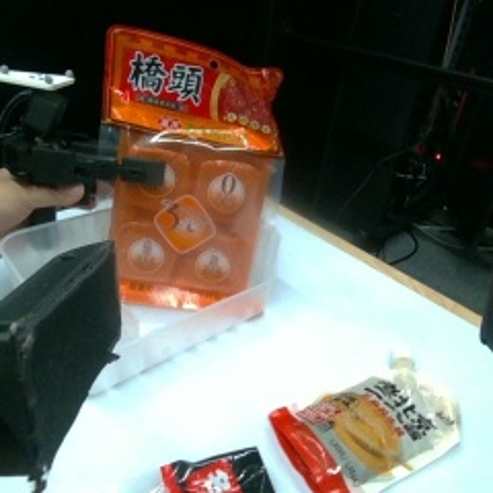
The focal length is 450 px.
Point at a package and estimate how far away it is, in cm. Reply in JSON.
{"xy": [187, 118], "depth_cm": 41.8}
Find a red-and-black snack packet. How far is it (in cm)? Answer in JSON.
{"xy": [231, 471], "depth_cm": 30.6}
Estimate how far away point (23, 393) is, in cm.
6.5
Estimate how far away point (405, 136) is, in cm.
160.7
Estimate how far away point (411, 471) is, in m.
0.34
